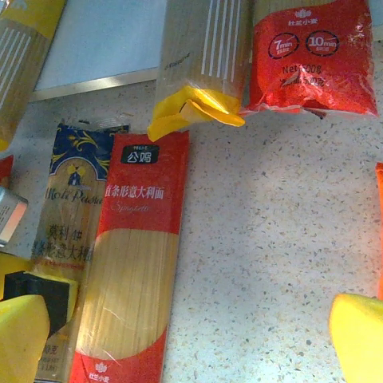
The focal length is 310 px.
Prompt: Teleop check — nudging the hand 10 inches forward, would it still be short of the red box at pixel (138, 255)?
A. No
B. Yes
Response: A

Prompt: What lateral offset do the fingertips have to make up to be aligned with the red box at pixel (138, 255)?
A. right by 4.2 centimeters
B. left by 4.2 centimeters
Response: B

